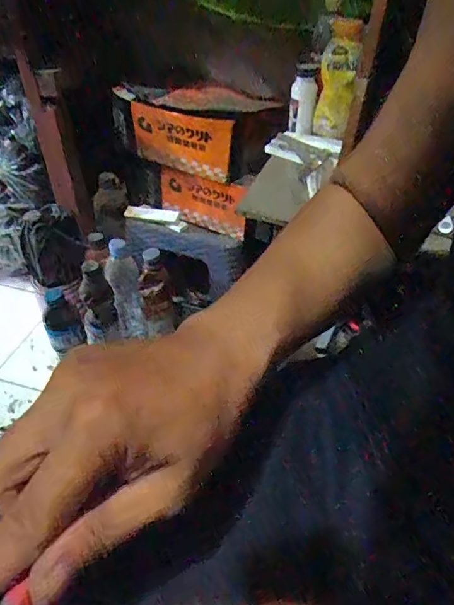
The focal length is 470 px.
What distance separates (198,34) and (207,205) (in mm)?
313

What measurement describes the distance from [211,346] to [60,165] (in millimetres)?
792

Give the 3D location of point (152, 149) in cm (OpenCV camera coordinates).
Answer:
(-13.3, -27.4, 84.7)

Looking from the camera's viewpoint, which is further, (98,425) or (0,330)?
(0,330)

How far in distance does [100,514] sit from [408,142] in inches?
12.03

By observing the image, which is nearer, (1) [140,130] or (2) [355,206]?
(2) [355,206]

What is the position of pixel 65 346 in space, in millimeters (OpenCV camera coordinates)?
(-290, 80, 855)

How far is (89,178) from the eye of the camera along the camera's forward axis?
971 millimetres

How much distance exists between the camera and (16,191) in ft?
2.956

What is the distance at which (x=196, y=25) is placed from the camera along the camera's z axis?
0.845m

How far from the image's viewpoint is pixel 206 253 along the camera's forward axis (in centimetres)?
90.3

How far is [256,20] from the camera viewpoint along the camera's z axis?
2.729ft

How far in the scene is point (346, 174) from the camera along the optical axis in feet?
1.168

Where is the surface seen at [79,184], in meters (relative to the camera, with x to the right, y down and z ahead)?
(-0.301, -0.240, 0.968)

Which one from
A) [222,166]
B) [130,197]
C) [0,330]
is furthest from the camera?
[0,330]

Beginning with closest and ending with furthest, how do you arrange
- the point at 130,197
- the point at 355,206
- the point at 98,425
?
1. the point at 98,425
2. the point at 355,206
3. the point at 130,197

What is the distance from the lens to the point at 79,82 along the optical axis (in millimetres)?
779

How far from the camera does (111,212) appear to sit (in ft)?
3.537

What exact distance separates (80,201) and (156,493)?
2.976 feet

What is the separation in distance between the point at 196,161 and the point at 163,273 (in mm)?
212

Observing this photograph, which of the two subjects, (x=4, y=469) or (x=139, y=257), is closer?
(x=4, y=469)

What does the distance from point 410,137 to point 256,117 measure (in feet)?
1.733

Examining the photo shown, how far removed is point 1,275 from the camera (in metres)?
1.128
